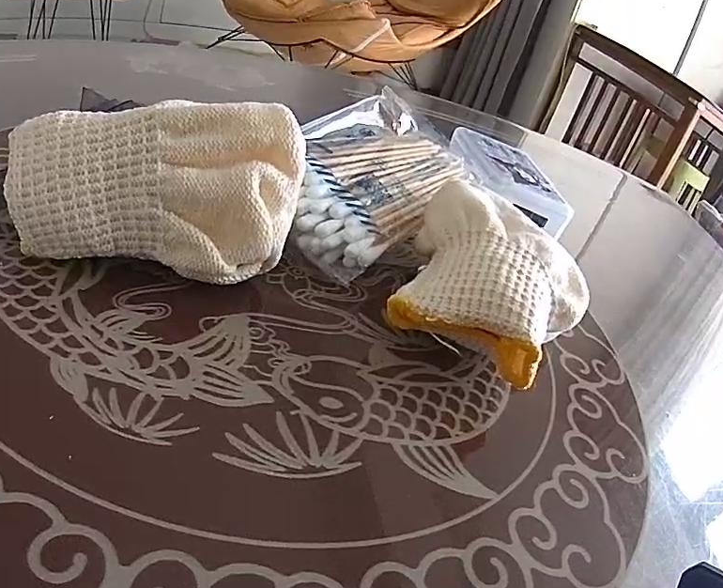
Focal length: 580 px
How far does the camera sit from point (165, 283) in cm? Reply in plain English.
19.7 centimetres.

Does point (677, 300) lie farther from the camera than point (371, 31)? Write 1 for yes and 0 for no.
0

What distance is point (674, 415) from the camera at in cm? Reply in plain English.
The depth is 26.6 centimetres.

depth from camera for point (170, 215)
(in cm) Reply in plain English.
17.8 centimetres.

